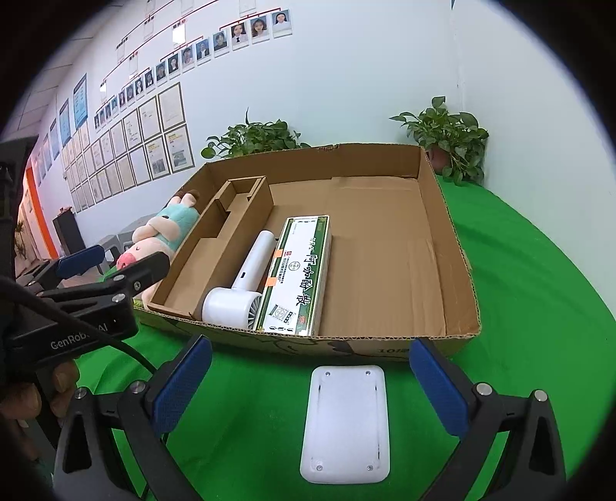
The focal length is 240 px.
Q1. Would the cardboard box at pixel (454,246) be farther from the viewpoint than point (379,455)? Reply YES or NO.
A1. YES

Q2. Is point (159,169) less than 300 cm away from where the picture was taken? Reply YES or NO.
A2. YES

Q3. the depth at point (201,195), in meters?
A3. It's 0.472 m away.

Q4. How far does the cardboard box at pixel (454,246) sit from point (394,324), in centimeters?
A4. They're about 11.3 cm apart.

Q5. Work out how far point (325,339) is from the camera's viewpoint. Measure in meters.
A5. Maybe 0.189 m.

